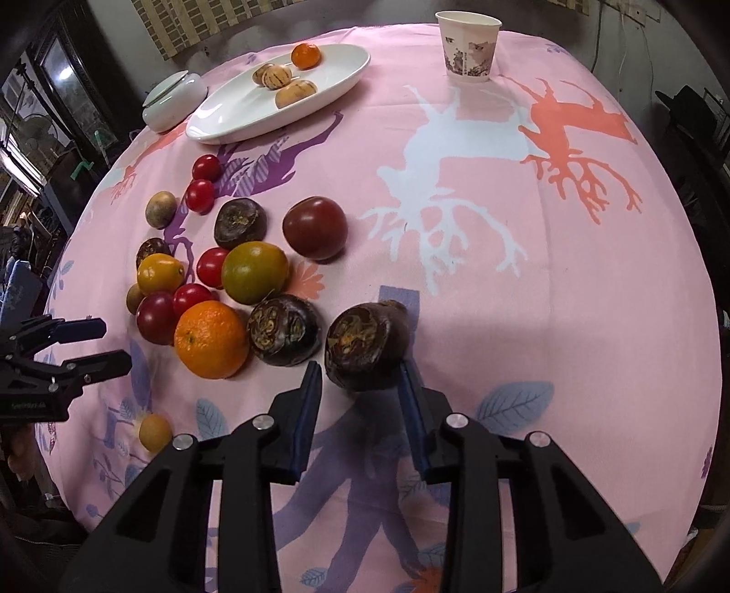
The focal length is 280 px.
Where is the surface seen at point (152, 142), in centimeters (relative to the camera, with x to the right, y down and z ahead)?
(-40.2, -30.1, 36.4)

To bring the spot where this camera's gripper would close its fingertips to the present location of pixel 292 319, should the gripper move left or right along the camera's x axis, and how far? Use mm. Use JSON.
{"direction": "left", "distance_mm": 37}

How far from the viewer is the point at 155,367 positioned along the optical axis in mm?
173

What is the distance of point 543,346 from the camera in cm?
12.6

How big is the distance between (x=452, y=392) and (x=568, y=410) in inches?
2.65

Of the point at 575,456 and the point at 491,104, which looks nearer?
the point at 575,456

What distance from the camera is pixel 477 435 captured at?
6.7cm

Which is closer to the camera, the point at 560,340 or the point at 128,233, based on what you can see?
the point at 560,340

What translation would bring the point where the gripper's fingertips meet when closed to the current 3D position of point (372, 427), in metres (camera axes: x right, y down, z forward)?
(0.005, 0.030, 0.004)

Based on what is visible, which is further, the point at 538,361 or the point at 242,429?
the point at 538,361

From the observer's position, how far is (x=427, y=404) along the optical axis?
0.085 meters

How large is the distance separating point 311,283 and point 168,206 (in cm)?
19.5

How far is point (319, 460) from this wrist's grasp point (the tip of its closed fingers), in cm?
5.6

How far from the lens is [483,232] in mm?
157

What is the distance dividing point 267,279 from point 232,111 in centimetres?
32.4

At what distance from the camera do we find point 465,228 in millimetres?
161

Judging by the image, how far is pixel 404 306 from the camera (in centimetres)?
15.2

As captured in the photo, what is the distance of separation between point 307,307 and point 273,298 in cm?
2.1

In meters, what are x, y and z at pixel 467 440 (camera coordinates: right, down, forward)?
(0.029, 0.039, 0.065)

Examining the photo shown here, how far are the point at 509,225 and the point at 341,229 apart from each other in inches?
4.10

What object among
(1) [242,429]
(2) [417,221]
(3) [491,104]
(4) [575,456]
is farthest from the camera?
(3) [491,104]

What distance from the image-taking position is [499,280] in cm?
14.5

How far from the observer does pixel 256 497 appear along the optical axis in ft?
0.155

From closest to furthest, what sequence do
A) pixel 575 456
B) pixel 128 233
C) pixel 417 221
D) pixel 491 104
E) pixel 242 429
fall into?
1. pixel 242 429
2. pixel 575 456
3. pixel 417 221
4. pixel 491 104
5. pixel 128 233

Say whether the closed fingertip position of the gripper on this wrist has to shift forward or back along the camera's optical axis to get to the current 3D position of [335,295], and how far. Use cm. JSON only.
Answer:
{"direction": "forward", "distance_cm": 3.6}

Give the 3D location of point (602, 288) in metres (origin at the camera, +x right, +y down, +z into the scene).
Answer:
(0.146, -0.006, 0.124)
